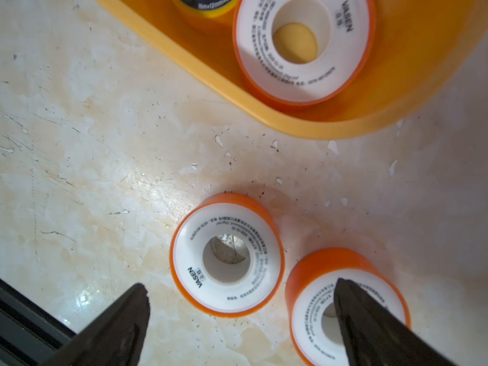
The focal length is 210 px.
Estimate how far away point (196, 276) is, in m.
0.134
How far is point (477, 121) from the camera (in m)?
0.130
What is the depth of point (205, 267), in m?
0.133
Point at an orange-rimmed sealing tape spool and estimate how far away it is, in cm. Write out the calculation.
Location: (291, 85)
Edge pixels: (236, 55), (368, 55)
Apparent span = 368 - 236 = 132 px
Physical span ≈ 7.0 cm
Depth = focal length × physical span / apparent span = 210 × 7.0 / 132 = 11.1 cm
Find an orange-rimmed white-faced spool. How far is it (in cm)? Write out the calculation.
Location: (226, 290)
Edge pixels: (187, 215), (270, 298)
Apparent span = √((270 - 187)² + (298 - 215)²) = 117 px
Physical span ≈ 7.2 cm
Depth = focal length × physical span / apparent span = 210 × 7.2 / 117 = 12.9 cm
